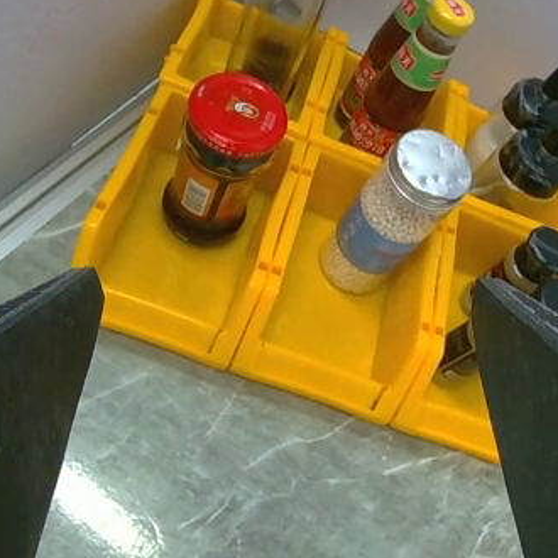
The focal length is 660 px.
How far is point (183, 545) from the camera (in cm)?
41.1
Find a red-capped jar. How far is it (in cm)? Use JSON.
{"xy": [237, 117], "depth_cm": 42.4}
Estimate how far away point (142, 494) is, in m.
0.418
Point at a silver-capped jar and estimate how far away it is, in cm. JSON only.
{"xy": [421, 180], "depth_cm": 42.9}
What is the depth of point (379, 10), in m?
0.677
